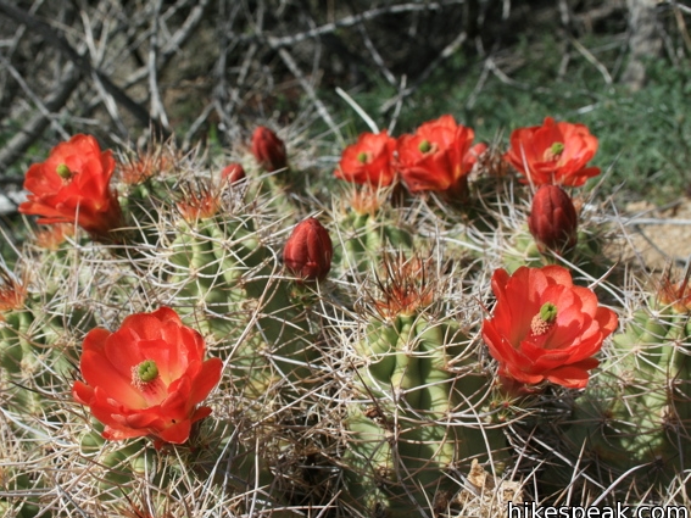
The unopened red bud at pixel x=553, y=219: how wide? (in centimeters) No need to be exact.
Roughly 2 centimeters.
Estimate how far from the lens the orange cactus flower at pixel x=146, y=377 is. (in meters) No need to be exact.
0.39 meters, roughly.
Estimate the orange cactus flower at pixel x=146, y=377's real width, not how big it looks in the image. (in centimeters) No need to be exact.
Just about 5 centimeters.
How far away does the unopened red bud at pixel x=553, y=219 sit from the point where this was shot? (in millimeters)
It's 472 millimeters away.
